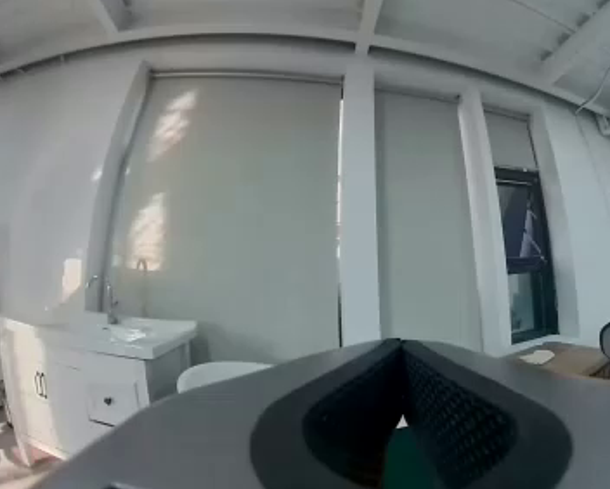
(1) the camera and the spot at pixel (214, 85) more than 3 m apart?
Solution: no
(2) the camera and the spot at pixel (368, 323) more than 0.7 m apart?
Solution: yes
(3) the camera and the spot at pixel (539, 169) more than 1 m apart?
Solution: yes
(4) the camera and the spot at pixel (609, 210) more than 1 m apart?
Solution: yes
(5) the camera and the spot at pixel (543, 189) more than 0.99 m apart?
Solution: yes
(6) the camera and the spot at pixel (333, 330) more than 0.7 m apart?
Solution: yes
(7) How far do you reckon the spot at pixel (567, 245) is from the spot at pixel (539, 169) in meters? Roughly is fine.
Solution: approx. 0.8 m
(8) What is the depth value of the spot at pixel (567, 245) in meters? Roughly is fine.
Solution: approx. 1.4 m
